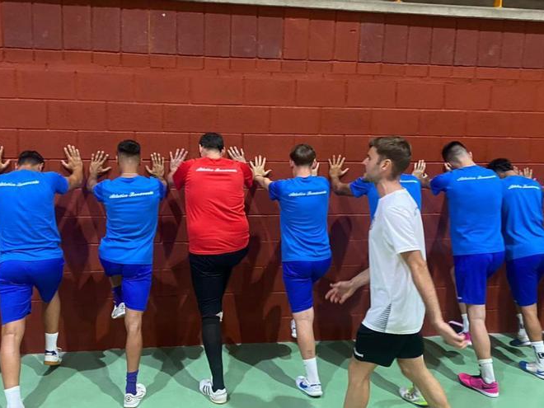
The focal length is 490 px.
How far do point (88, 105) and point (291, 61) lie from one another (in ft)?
6.40

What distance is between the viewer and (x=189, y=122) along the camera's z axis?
14.7 ft

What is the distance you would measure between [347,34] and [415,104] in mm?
973

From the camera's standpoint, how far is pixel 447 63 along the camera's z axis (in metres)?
5.06

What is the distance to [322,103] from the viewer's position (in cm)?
476

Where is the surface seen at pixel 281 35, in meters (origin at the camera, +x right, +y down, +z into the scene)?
(0.09, -1.60, 4.65)

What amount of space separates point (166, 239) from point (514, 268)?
3230 mm

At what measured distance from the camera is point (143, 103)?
14.4ft

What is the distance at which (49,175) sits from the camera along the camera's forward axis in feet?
12.6

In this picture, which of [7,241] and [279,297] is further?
[279,297]

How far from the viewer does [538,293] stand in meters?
5.47

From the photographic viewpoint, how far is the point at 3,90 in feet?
13.5

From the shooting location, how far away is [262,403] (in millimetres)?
3833

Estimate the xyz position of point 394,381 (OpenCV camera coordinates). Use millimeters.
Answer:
(1042, 1518, 4250)

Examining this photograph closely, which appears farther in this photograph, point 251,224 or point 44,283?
point 251,224

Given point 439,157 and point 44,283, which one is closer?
point 44,283

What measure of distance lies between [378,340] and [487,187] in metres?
2.07

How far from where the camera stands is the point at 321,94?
187 inches

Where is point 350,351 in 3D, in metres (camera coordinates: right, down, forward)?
(0.76, 1.44, 4.82)

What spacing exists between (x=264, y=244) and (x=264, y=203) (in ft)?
1.33

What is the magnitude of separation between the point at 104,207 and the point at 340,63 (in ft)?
8.72
